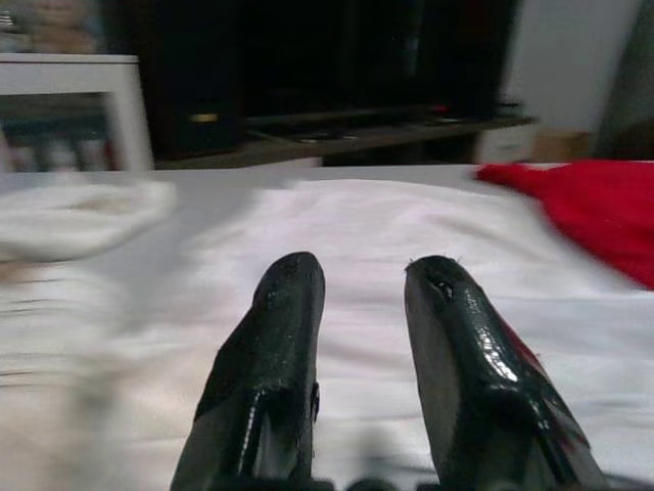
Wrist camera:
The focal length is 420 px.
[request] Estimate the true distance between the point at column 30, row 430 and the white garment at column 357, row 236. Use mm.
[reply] 326mm.
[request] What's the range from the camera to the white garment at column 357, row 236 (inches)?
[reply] 17.6in.
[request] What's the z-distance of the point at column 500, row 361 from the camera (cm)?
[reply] 6.2cm.
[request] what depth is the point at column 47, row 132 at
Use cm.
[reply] 103.3cm.
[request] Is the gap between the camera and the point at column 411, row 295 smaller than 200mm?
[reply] Yes.
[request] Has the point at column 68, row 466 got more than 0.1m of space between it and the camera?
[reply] Yes.
